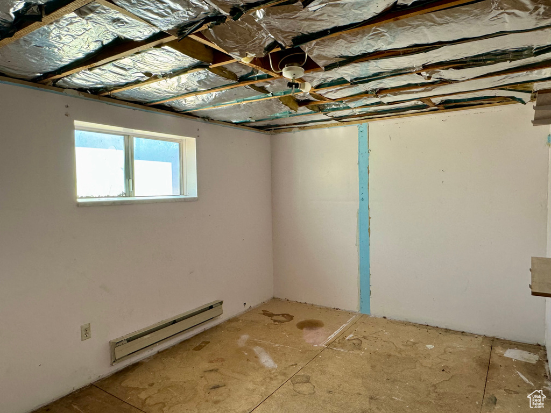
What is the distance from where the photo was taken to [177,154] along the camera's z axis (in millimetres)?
3514

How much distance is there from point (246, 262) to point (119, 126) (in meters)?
2.13

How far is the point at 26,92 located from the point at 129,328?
1.97m

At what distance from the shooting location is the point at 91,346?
2.65m

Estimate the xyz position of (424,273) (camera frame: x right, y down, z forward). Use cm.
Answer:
(158, 71, 358)

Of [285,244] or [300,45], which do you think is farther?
[285,244]

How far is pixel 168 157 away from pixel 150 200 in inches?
22.6

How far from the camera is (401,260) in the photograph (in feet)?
12.2

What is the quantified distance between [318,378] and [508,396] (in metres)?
1.34

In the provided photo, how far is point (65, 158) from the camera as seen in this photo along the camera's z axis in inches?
98.2

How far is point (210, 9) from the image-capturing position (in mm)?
1458

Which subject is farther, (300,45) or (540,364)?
(540,364)

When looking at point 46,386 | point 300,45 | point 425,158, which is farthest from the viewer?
point 425,158

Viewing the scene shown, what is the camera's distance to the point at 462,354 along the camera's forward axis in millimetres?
2971

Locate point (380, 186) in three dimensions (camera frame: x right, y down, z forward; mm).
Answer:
(1180, -226, 3805)

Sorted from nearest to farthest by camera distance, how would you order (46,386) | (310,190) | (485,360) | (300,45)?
(300,45) → (46,386) → (485,360) → (310,190)

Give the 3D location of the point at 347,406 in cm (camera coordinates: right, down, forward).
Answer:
(49, 137, 232)

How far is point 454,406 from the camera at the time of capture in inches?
90.4

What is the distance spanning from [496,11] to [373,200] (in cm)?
251

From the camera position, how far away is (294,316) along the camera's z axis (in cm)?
396

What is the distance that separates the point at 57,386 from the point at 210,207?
6.48ft

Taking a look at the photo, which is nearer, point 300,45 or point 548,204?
point 300,45

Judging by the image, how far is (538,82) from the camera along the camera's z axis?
237cm
